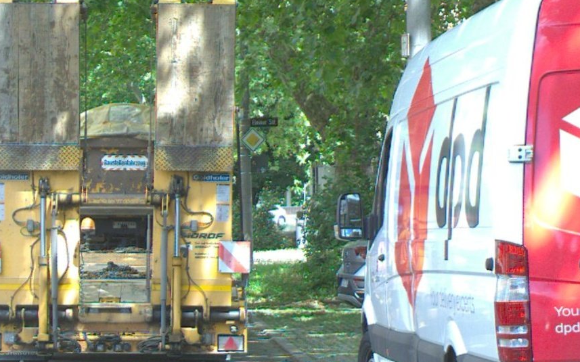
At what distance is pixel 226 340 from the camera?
2080cm

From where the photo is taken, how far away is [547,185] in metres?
10.9

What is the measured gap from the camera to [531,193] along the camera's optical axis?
10876 millimetres

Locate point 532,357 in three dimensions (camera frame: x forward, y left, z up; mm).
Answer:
(10797, -1118, -812)

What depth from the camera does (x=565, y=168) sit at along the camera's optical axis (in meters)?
10.9

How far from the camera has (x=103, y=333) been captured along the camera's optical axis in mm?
20688

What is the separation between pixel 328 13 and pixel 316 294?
15467 millimetres

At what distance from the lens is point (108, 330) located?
2088 cm

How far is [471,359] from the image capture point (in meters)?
12.7

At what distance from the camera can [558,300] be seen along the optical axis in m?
10.8

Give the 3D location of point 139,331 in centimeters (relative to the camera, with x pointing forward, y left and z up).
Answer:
(2093, 136, -135)

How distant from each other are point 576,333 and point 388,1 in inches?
546

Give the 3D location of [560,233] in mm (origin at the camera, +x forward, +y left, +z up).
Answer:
(10801, -1243, -242)

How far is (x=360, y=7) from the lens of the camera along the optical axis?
75.8 feet
